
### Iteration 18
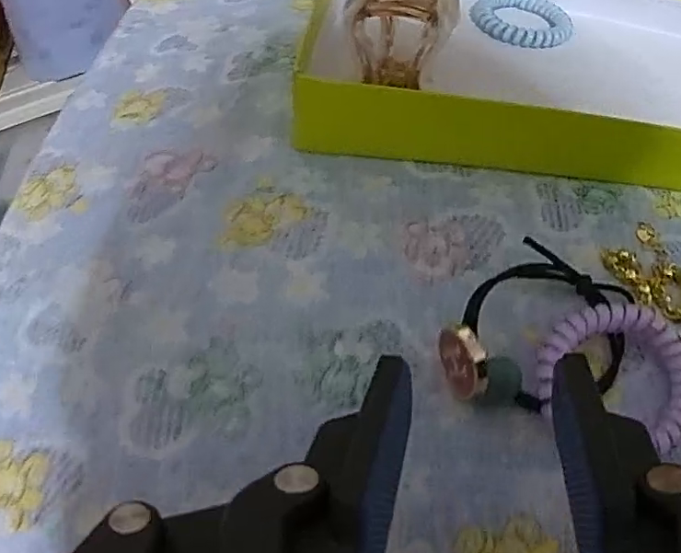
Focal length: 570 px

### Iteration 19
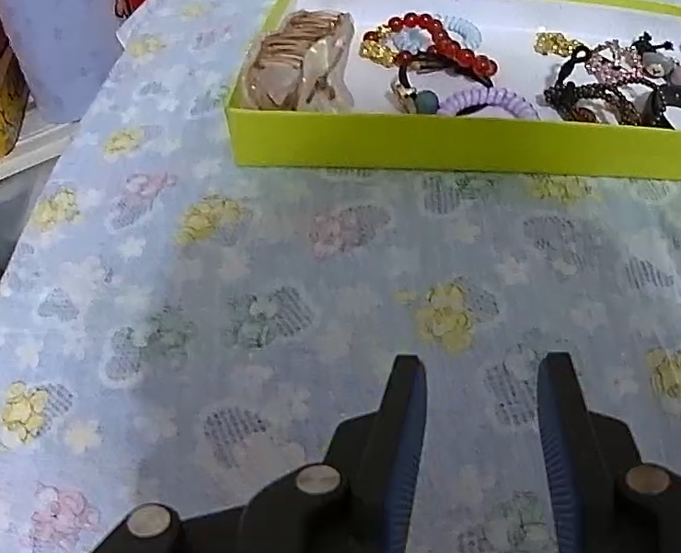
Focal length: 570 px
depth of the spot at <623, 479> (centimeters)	7
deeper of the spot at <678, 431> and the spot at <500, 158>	spot at <500, 158>
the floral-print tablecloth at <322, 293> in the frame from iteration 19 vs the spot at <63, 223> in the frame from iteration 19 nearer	floral-print tablecloth at <322, 293> in the frame from iteration 19
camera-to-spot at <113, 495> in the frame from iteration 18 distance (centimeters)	14
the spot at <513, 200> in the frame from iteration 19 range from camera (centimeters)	24
